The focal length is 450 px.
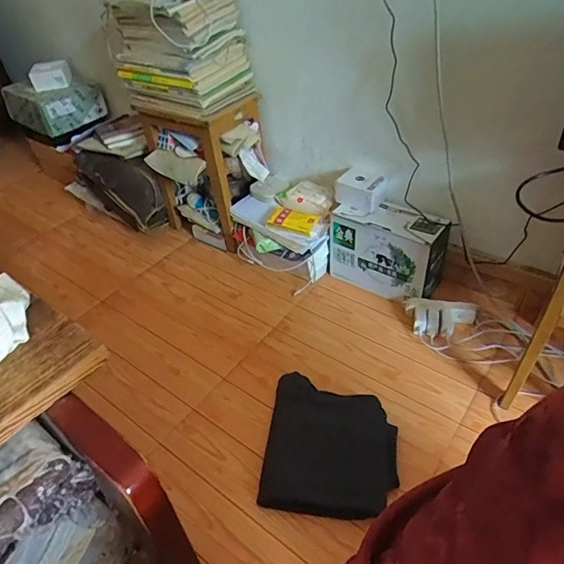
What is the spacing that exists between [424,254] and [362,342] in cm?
25.9

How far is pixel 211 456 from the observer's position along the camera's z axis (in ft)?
3.018

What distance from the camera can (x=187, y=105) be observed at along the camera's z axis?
114.9cm

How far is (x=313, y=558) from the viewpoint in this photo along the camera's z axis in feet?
2.527

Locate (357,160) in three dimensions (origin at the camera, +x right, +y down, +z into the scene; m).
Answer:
(0.194, -0.314, 1.157)

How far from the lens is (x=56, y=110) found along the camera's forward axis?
1581mm

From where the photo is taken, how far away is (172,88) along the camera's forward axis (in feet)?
3.745

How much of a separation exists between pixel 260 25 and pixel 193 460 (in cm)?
110.5

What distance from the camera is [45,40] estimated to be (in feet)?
5.795

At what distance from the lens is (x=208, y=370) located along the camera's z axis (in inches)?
42.62

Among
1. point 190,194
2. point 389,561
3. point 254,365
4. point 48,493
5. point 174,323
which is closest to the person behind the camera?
point 389,561

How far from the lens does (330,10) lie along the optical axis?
1.018m

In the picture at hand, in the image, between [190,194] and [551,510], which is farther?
[190,194]

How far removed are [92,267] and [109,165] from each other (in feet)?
1.076

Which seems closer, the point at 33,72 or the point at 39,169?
the point at 33,72

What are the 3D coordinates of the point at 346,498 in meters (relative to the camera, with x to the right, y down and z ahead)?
(0.119, 0.397, 0.820)

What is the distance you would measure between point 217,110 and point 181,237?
0.491 meters

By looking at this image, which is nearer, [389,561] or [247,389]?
[389,561]

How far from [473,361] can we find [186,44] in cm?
100.0

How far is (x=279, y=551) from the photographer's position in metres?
0.784

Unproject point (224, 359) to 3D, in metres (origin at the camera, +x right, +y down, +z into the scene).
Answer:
(-0.141, 0.191, 1.104)

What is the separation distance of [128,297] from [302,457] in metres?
0.713

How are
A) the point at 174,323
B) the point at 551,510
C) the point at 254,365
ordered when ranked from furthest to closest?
the point at 174,323 → the point at 254,365 → the point at 551,510
